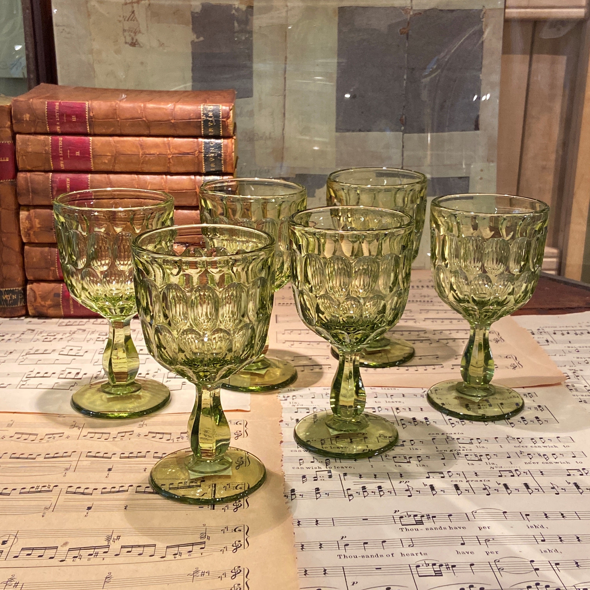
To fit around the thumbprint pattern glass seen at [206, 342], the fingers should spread 7 cm.
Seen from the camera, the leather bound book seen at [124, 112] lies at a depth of 84 cm.
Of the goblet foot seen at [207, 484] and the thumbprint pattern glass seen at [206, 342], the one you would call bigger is the thumbprint pattern glass.
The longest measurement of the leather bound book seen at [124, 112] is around 17 cm.
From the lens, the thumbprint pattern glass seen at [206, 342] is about 60 cm away.
